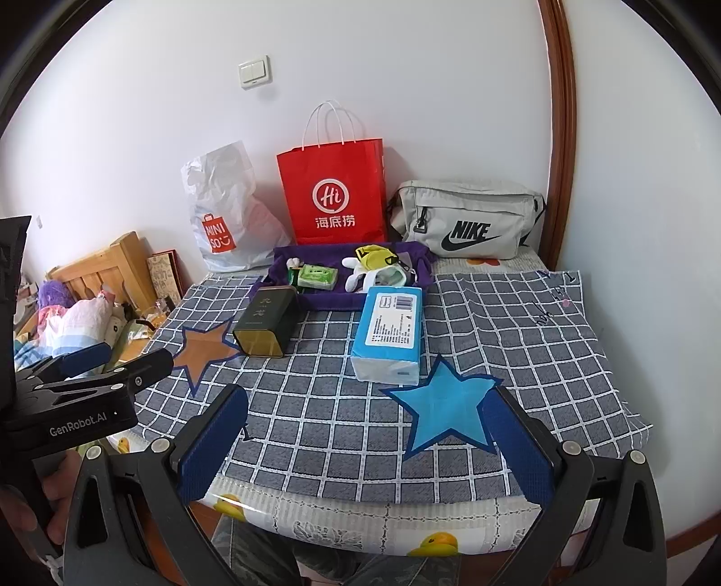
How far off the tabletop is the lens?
approximately 32.1 cm
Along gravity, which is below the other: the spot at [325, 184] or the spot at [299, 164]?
the spot at [325, 184]
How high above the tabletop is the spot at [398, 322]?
approximately 5.5 cm
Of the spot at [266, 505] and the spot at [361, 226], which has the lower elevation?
the spot at [266, 505]
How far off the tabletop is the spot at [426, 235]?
approximately 5.3 cm
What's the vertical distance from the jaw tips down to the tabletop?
approximately 21.2 cm
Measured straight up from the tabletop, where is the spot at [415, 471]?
approximately 0.0 cm
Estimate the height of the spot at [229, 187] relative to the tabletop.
approximately 22.8 cm
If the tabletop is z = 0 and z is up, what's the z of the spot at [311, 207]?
approximately 13.0 cm
